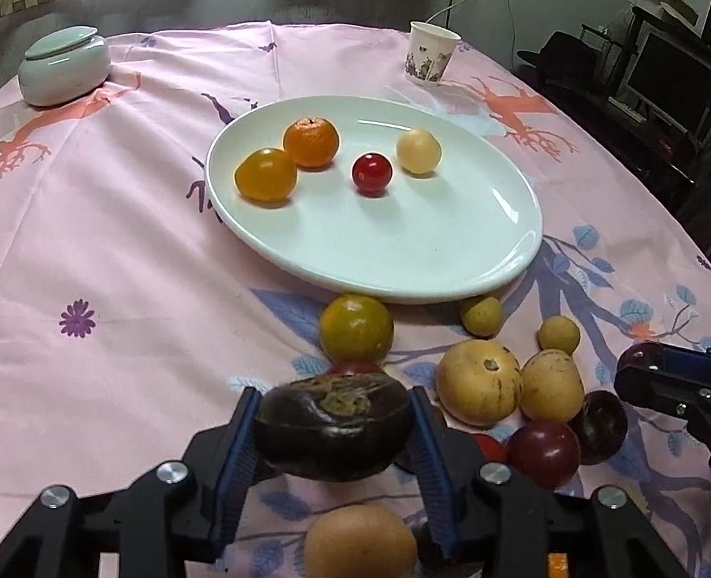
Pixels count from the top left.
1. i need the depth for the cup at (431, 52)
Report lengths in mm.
Its depth is about 478 millimetres.
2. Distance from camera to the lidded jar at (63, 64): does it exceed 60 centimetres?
nope
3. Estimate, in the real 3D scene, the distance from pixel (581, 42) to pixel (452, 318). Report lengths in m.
About 1.353 metres, straight-line.
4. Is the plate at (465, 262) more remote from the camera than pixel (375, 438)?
yep
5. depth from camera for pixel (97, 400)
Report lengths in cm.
Roughly 17.4 centimetres.
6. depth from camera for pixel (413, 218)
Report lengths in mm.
301 millimetres or so.
